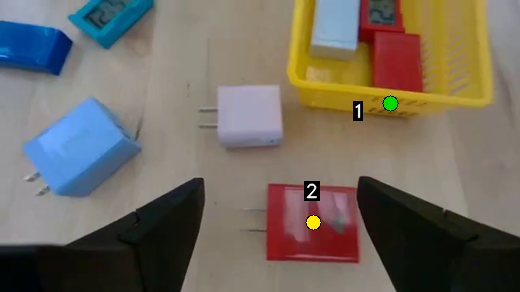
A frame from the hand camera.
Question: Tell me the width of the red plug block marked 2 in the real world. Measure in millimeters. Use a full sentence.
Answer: The physical width of the red plug block marked 2 comes out to 53 mm.

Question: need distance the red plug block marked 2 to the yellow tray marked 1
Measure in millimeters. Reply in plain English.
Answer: Straight-line distance, the red plug block marked 2 to the yellow tray marked 1: 90 mm.

